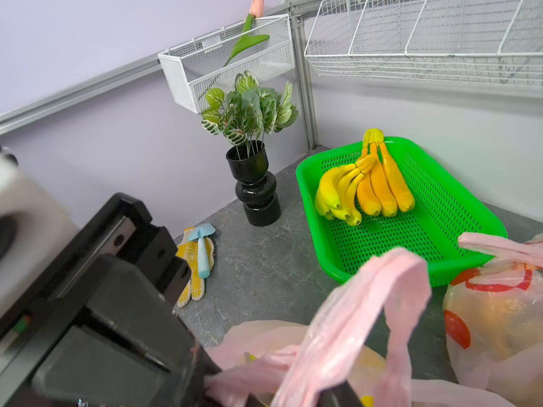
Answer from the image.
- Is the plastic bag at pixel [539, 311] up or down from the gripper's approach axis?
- down
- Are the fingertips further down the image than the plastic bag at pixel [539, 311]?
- yes
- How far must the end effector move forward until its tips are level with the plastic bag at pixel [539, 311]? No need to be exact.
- around 15cm
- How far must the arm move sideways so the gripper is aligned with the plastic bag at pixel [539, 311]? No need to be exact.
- right 30cm
